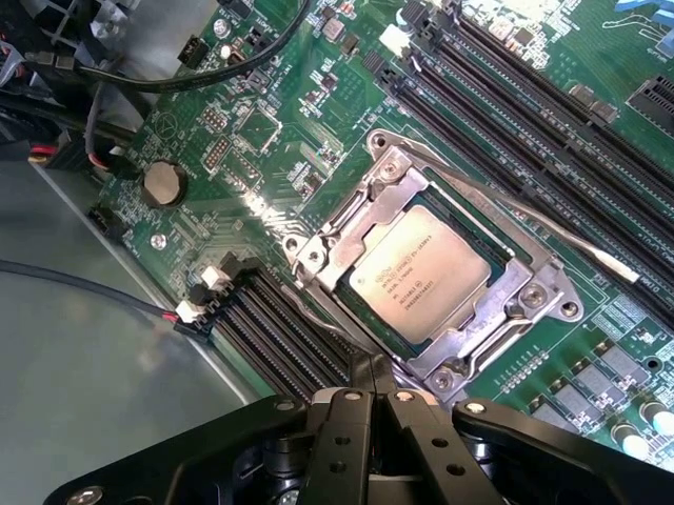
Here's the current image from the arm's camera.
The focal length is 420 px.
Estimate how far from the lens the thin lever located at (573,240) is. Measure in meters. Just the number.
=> 0.143
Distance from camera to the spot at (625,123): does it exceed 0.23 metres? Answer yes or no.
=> No.
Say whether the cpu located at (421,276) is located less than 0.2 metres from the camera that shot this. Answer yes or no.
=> Yes.
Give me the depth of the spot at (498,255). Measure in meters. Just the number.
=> 0.149
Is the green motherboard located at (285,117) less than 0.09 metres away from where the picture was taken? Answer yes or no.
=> No.
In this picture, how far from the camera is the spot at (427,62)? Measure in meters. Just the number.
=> 0.153
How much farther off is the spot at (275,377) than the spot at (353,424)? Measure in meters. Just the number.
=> 0.089
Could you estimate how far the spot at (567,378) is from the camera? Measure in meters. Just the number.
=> 0.149
